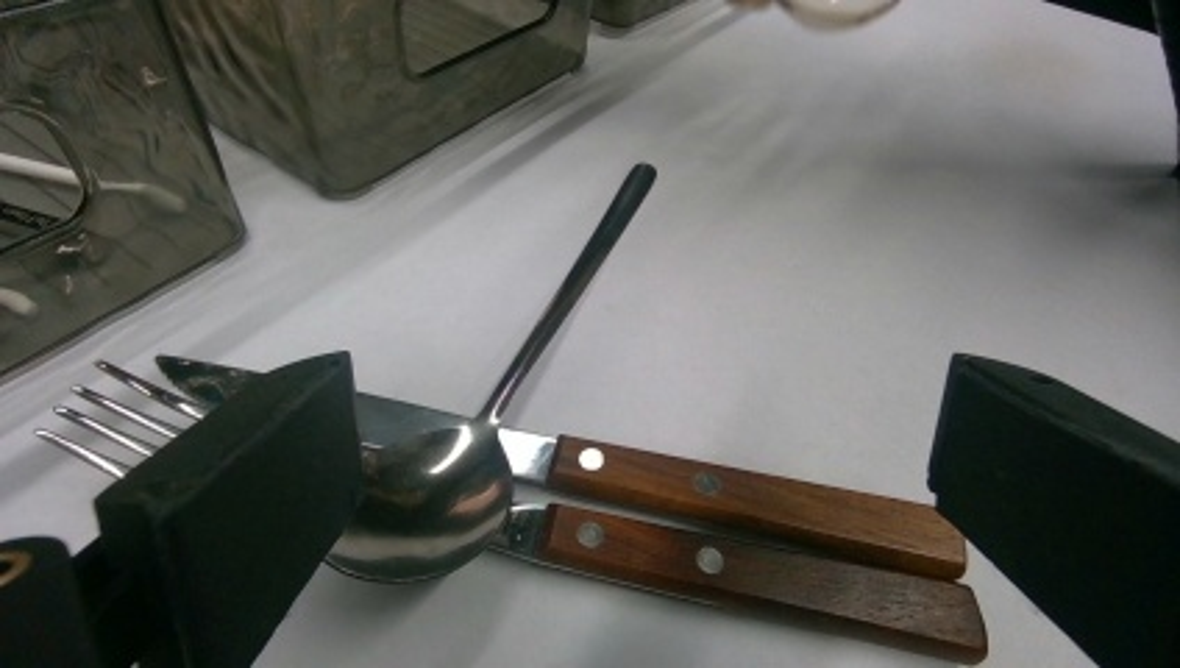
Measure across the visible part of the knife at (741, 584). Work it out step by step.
True size ≈ 1.4 cm
Edges: (736, 609), (751, 544)
Apparent size = √((751 − 736)² + (609 − 544)²) = 67 px
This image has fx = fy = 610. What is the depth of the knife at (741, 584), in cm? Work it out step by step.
Distance from the camera = focal length × true size / apparent size = 610 × 1.4 / 67 = 12.7 cm
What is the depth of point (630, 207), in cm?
22.4
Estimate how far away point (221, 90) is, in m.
0.202
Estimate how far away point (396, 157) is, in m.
0.212
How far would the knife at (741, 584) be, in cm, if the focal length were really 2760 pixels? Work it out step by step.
Distance from the camera = focal length × true size / apparent size = 2760 × 1.4 / 67 = 57.7 cm
